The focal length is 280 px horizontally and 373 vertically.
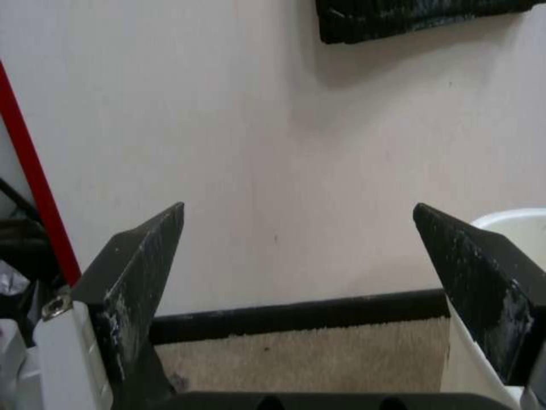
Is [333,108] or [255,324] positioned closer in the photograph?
[333,108]

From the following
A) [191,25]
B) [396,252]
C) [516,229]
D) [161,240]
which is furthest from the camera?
[396,252]

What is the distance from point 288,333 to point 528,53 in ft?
1.640

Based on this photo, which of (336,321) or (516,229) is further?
(336,321)

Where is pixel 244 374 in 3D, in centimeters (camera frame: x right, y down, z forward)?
(-5.2, 22.6, 49.7)

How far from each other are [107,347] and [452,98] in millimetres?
469

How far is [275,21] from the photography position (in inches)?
14.53

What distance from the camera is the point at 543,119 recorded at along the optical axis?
0.406m

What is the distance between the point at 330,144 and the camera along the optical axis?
0.426 meters

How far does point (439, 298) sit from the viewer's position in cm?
51.6

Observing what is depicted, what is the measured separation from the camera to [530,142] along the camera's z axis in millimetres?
418

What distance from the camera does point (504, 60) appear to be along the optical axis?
0.381m

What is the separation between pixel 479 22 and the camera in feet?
1.201

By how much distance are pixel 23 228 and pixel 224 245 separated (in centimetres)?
49.0

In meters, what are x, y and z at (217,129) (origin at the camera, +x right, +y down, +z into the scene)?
(-0.085, -0.088, 0.421)

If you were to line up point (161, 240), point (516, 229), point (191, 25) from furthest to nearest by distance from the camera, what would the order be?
1. point (191, 25)
2. point (516, 229)
3. point (161, 240)

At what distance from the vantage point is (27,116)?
1.389ft

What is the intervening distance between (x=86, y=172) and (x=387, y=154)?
484 mm

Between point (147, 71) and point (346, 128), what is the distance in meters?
0.297

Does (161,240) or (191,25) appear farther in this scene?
(191,25)

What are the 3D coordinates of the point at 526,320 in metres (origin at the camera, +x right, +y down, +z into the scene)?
(0.066, 0.022, 0.071)

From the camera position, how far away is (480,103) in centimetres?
40.1

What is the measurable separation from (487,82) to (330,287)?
34.1cm
